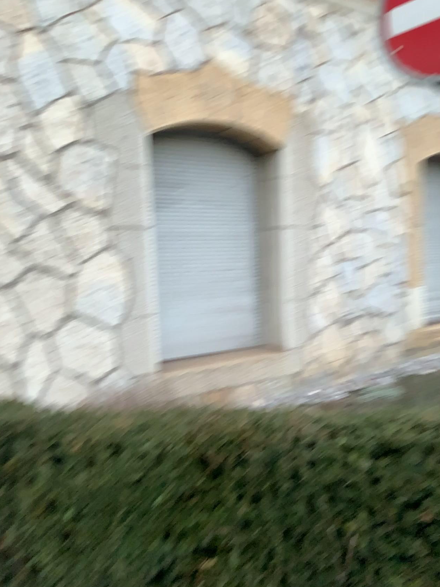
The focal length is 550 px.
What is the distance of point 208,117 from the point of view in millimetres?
4513

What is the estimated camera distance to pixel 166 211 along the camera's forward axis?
15.5 feet

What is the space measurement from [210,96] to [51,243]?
185cm

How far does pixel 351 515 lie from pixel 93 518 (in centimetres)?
78

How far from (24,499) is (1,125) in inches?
101

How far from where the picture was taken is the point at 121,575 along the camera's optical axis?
5.44ft

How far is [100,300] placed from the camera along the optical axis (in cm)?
398

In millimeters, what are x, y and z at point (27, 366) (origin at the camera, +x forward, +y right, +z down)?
(3682, -1272, 480)

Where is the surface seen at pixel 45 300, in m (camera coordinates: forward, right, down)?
(3.75, -1.18, 0.05)

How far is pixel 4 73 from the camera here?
3531mm

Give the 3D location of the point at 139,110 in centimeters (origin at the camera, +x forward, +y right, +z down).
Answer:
(418, -61, -140)

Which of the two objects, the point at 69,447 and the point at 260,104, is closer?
the point at 69,447

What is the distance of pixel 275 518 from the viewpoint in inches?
63.4

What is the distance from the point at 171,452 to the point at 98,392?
2.37m

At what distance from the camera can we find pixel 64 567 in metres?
1.71

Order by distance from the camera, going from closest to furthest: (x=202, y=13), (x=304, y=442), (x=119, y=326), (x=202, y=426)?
(x=304, y=442) < (x=202, y=426) < (x=119, y=326) < (x=202, y=13)

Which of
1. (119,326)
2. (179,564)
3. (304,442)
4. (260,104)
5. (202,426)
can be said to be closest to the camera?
(179,564)

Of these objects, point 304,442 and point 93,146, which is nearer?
point 304,442

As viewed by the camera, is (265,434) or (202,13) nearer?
(265,434)

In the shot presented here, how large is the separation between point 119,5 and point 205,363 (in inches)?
115

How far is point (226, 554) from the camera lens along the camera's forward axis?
1.60 m

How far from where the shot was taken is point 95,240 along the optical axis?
3.95 m

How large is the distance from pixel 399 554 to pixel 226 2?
441 centimetres
